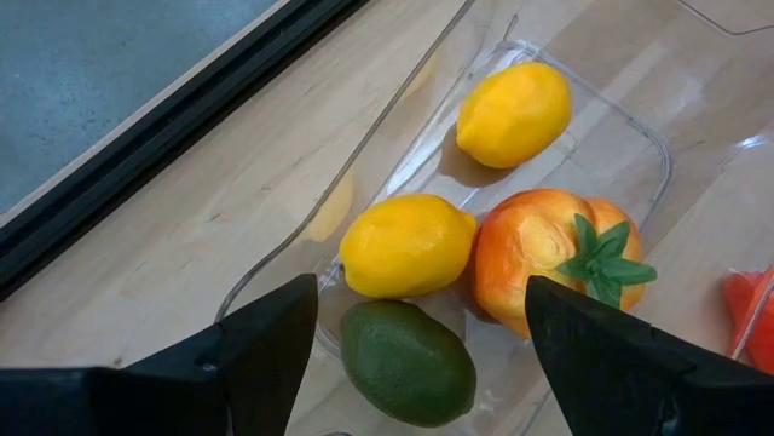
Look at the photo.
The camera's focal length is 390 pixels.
Straight-line distance, gripper fingertips to the yellow lemon seen at <514, 114>? A rough figure will do.
Answer:
Around 5 inches
Straight-line distance, gripper fingertips to the green fruit? A rough figure will do.
Answer:
Around 4 inches
